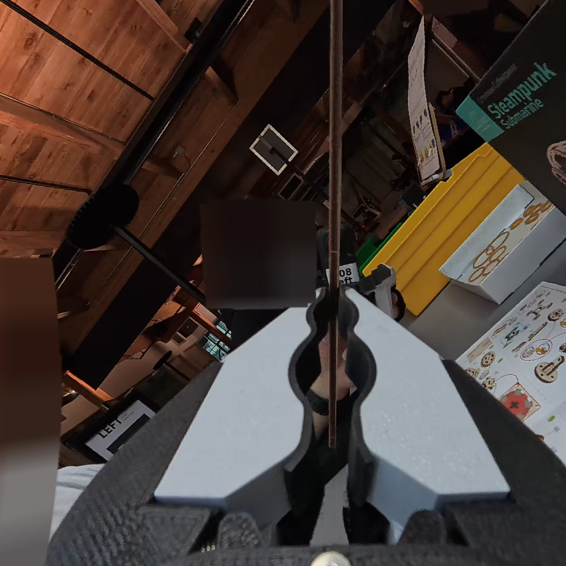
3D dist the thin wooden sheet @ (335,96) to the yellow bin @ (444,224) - 0.48 meters
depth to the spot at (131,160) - 4.16 meters
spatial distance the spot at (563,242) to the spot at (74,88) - 4.10 meters
